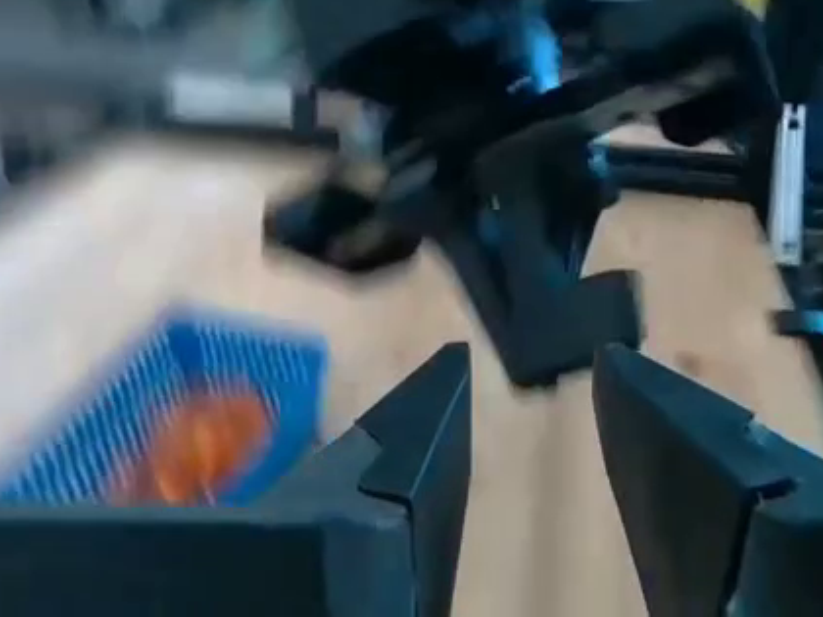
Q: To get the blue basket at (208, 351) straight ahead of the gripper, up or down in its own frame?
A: Shift down.
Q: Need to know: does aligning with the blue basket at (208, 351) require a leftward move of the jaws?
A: Yes
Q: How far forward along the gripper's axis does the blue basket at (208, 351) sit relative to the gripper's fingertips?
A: Still 10.1 inches.
